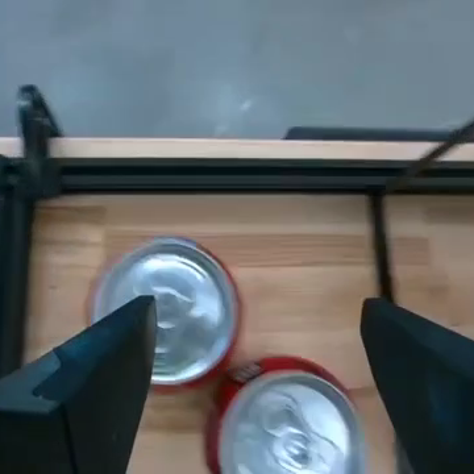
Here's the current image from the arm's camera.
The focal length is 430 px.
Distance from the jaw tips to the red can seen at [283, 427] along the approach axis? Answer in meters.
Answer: Approx. 0.026 meters
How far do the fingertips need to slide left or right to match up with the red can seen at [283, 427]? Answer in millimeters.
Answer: Right by 13 millimeters
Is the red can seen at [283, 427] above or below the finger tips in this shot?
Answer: Below
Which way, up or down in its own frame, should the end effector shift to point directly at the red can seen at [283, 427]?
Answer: Down
